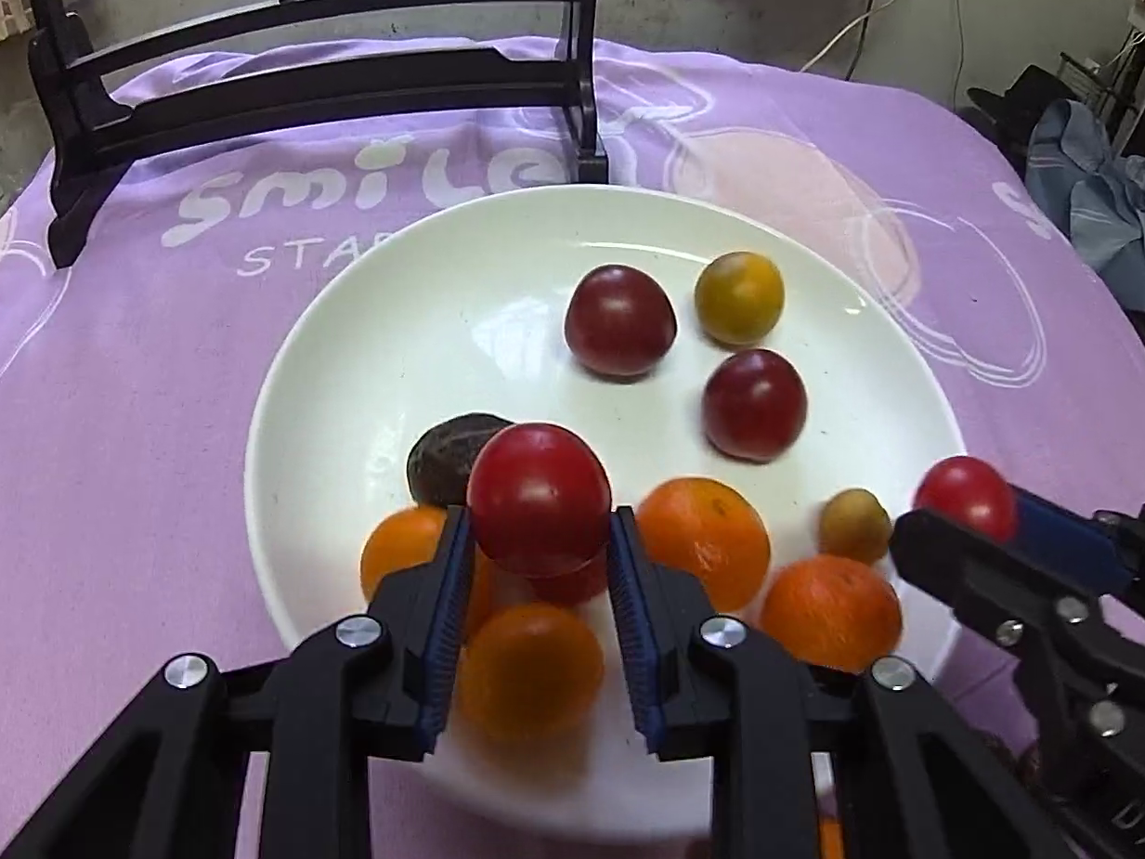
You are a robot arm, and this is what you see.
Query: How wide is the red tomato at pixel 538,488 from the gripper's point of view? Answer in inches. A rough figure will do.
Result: Width-wise, the red tomato at pixel 538,488 comes in at 1 inch.
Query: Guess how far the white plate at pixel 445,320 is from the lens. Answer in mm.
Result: From the viewpoint of this photo, the white plate at pixel 445,320 is 230 millimeters away.
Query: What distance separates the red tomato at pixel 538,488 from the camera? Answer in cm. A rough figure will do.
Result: The z-distance from the camera to the red tomato at pixel 538,488 is 11 centimeters.
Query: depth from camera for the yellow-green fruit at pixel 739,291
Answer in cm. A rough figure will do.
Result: The yellow-green fruit at pixel 739,291 appears at a camera distance of 22 centimeters.
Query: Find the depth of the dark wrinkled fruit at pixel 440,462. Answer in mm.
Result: The dark wrinkled fruit at pixel 440,462 appears at a camera distance of 159 millimeters.
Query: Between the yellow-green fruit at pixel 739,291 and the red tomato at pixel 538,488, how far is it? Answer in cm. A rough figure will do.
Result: In the real scene, the red tomato at pixel 538,488 and the yellow-green fruit at pixel 739,291 are separated by 15 centimeters, point to point.
